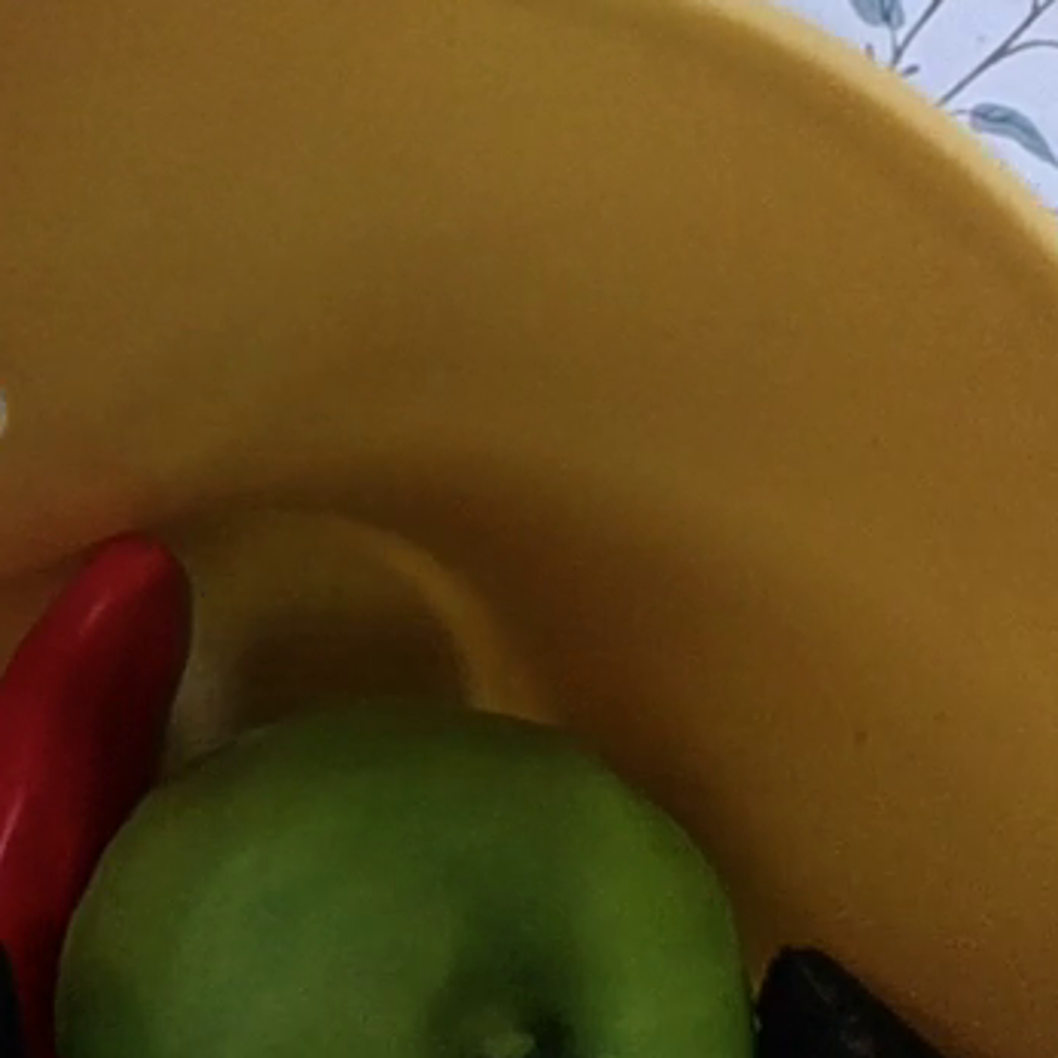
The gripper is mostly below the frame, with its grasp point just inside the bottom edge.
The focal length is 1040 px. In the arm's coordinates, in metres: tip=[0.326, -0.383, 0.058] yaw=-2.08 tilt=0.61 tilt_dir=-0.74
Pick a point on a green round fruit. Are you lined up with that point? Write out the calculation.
Green round fruit: pixel (407, 974)
Spot straight below the gripper: (391, 1012)
Error right in the picture ≈ -0.002 m
Error up in the picture ≈ 0.012 m
Picture right, in the arm's axes = (cos(yaw), sin(yaw)) = (cos(-2.08), sin(-2.08)) = (-0.487, -0.873)
Picture up, in the arm's axes = (-sin(yaw), cos(yaw)) = (0.873, -0.487)
Move = error right · picture right + error up · picture up = -0.002 · (-0.487, -0.873) + 0.012 · (0.873, -0.487) = (0.011, -0.004) m
Goal = tip + move = (0.326, -0.383) + (0.011, -0.004) = (0.337, -0.387) m
Length of the move = √(0.011² + (-0.004)²) = 0.012 m
Lined up (within 0.02 m)? 0.012 < 0.02, so yes
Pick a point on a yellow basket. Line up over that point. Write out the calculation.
Yellow basket: pixel (452, 227)
Spot straight below the gripper: (391, 1012)
Error right in the picture ≈ -0.003 m
Error up in the picture ≈ 0.061 m
Picture right, in the arm's axes = (cos(yaw), sin(yaw)) = (cos(-2.08), sin(-2.08)) = (-0.487, -0.873)
Picture up, in the arm's axes = (-sin(yaw), cos(yaw)) = (0.873, -0.487)
Move = error right · picture right + error up · picture up = -0.003 · (-0.487, -0.873) + 0.061 · (0.873, -0.487) = (0.055, -0.027) m
Goal = tip + move = (0.326, -0.383) + (0.055, -0.027) = (0.381, -0.410) m
Length of the move = √(0.055² + (-0.027)²) = 0.061 m
Lined up to begin with (within 0.02 m)? 0.061 ≥ 0.02, so no
